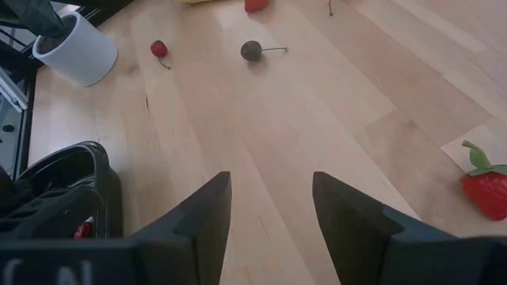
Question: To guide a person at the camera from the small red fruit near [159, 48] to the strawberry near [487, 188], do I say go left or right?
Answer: Right

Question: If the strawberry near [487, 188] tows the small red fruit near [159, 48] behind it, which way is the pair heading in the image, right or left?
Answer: Right

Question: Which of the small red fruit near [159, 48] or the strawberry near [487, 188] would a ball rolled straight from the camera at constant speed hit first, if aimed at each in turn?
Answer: The strawberry

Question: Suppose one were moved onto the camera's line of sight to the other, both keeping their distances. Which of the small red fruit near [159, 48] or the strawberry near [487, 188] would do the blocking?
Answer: The strawberry

